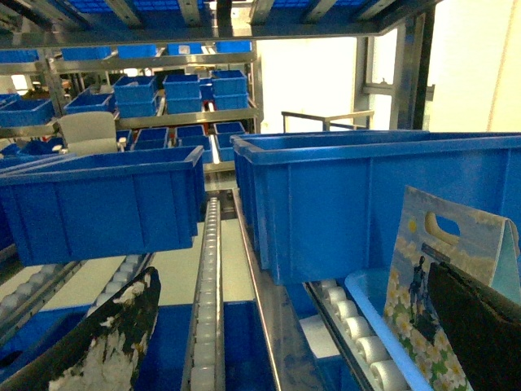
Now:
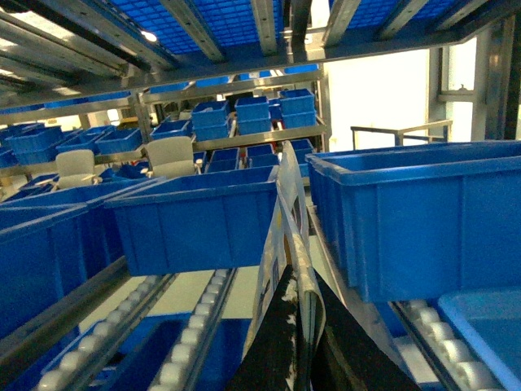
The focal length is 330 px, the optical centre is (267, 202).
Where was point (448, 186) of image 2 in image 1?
[357, 168]
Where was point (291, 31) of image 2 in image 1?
[215, 2]
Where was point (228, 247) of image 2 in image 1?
[140, 230]
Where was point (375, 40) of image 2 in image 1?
[302, 22]
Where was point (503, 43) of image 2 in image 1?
[414, 39]
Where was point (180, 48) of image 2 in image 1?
[88, 6]
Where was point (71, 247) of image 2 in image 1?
out of view
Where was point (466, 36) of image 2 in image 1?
[385, 28]
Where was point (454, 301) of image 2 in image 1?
[359, 280]
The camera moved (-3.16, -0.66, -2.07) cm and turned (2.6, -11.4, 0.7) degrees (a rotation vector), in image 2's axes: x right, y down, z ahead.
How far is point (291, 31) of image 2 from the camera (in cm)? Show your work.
Match in image 1: (215, 2)
Lens distortion: small
Corrected for the turn = (215, 2) rotated by (-2.6, 11.4, -0.7) degrees = (279, 24)
Disparity in x = 279 - 291 = -12 px
Pixels from centre = 279 - 267 = 12 px
Depth = (focal length × move right - pixels from centre × move ahead) / disparity = (330 × (-3.16) - 12 × (-2.07)) / (-12) = (-1042.8 - (-24.84)) / (-12) = -1017.96 / (-12) = 84.8 cm
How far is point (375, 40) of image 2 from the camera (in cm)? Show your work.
Match in image 1: (302, 22)
Lens distortion: small
Corrected for the turn = (302, 22) rotated by (-2.6, 11.4, -0.7) degrees = (367, 33)
Disparity in x = 367 - 375 = -8 px, too small to triangulate
Depth by eye ≈ 89.4 cm
